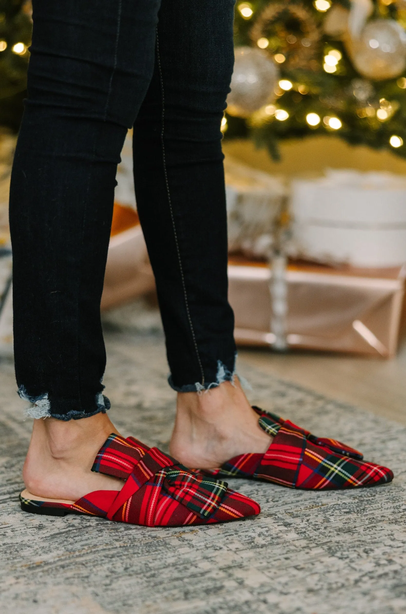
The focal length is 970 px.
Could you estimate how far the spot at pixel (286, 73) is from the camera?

It's 185.2 cm away.

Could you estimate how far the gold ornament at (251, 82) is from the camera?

It's 167.6 cm away.

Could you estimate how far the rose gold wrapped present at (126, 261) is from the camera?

It's 171.6 cm away.

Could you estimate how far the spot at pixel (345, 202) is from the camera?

It's 170.8 cm away.

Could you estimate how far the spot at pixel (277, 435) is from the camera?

It's 112.3 cm away.

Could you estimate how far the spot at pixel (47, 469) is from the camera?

It's 105.0 cm away.

